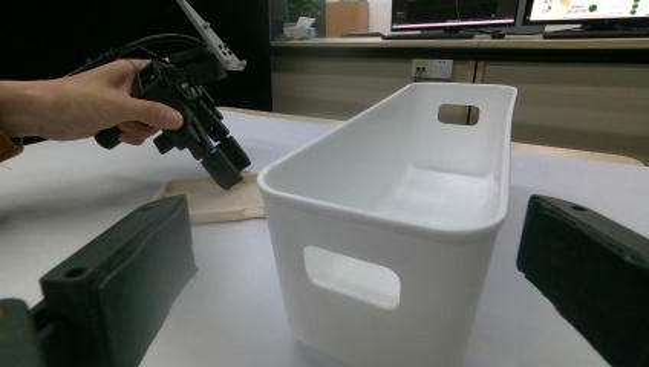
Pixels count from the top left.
- dist the point at (136, 138) to the point at (357, 162) (cm): 23.1
- dist the point at (254, 253) to the point at (349, 220) (cm): 15.0
- dist the point at (521, 26) to the point at (48, 78) (cm): 193.7
- viewer distance to the point at (357, 162) (cm): 24.3
- the point at (349, 220) depth estimate (cm): 12.0
- the point at (521, 26) distance from viewpoint (cm): 149.3
- depth reading for the point at (254, 253) (cm): 25.1
